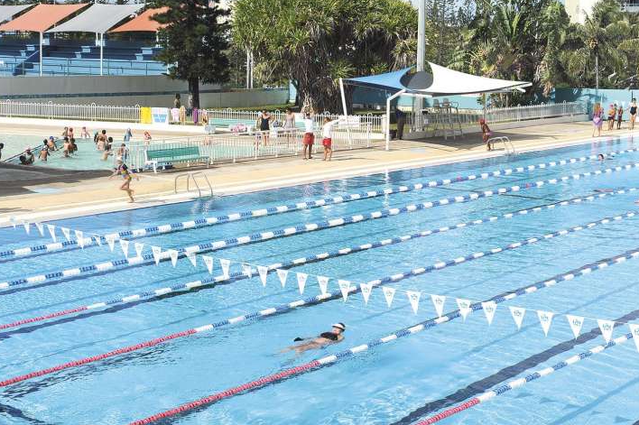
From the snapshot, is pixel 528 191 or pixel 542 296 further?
pixel 528 191

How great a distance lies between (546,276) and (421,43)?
21088 mm

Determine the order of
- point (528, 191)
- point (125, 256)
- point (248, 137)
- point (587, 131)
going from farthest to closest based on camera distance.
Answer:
point (587, 131) → point (248, 137) → point (528, 191) → point (125, 256)

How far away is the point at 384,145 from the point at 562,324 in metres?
21.1

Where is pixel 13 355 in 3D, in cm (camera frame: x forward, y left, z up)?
(1123, 376, -175)

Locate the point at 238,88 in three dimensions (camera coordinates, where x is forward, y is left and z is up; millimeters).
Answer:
(59531, 5271, 8068)

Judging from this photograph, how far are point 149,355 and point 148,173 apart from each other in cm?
1421

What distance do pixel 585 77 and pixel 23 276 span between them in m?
43.1

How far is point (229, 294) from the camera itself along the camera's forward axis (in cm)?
1394

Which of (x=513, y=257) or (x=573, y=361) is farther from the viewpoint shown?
(x=513, y=257)

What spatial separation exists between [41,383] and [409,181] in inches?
639

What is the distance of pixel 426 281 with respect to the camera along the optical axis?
48.2 ft

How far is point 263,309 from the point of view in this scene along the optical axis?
43.3 ft

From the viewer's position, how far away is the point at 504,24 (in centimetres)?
4736

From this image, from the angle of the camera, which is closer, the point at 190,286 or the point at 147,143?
the point at 190,286

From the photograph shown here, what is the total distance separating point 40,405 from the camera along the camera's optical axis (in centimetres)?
967

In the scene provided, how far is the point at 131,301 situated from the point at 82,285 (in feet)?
4.43

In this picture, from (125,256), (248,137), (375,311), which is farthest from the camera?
(248,137)

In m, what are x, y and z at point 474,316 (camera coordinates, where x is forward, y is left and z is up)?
(12.94, -2.18, -1.46)

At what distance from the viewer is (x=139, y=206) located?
66.3 feet

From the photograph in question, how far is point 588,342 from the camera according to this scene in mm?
11737

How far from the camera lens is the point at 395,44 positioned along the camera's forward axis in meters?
43.7

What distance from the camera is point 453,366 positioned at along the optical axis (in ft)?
36.1
